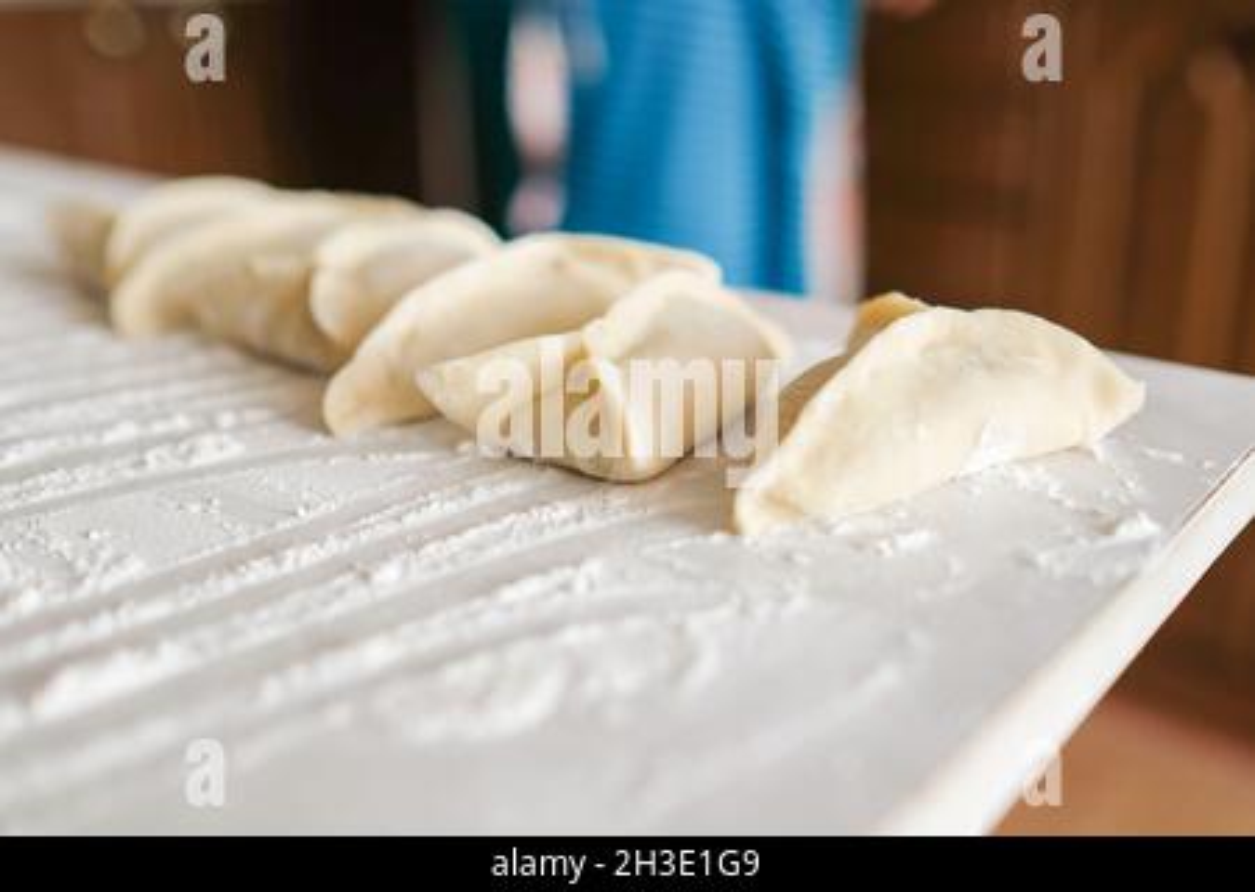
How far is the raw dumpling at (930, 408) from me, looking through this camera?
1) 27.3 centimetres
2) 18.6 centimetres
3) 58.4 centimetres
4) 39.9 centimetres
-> 4
